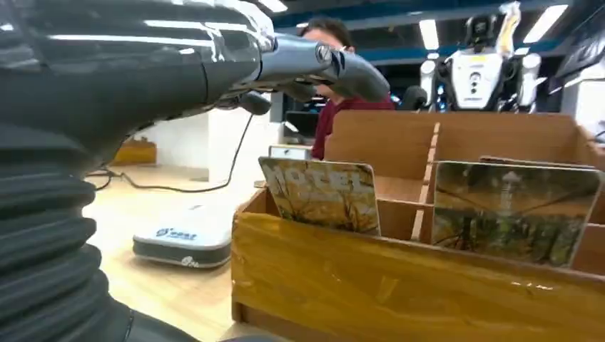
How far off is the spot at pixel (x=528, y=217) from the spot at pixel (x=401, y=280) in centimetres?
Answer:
approximately 5.8 cm
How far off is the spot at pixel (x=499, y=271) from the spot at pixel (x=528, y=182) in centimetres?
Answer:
approximately 3.8 cm
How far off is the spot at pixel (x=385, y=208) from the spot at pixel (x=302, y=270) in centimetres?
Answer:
approximately 5.6 cm
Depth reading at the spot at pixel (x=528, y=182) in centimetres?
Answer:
approximately 11.4 cm
